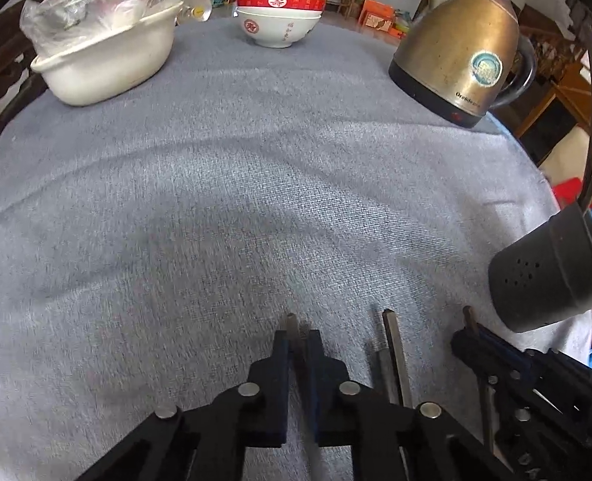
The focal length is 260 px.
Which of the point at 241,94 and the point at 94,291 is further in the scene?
the point at 241,94

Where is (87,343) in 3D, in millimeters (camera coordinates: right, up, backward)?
(-114, -52, -102)

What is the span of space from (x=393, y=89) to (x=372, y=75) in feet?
0.12

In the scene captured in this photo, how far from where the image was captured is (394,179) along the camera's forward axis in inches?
7.73

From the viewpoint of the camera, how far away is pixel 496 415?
115mm

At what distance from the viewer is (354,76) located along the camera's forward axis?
0.927 feet

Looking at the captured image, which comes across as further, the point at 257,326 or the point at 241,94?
the point at 241,94

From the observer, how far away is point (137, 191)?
0.15 m

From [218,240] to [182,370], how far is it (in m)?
0.07

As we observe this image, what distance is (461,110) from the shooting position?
10.44 inches

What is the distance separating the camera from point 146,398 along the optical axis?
9.8 centimetres

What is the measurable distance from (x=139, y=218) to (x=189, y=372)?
96 millimetres

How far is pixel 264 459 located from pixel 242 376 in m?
0.04

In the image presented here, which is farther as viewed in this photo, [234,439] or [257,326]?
[257,326]

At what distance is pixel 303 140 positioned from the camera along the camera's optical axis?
0.20 meters

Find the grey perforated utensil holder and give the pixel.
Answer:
[547,272]

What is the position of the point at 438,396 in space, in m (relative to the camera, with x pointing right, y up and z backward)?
(0.088, -0.091, -0.122)

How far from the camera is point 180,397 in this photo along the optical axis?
4.02 inches

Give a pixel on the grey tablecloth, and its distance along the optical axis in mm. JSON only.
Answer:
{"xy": [216, 182], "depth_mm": 163}
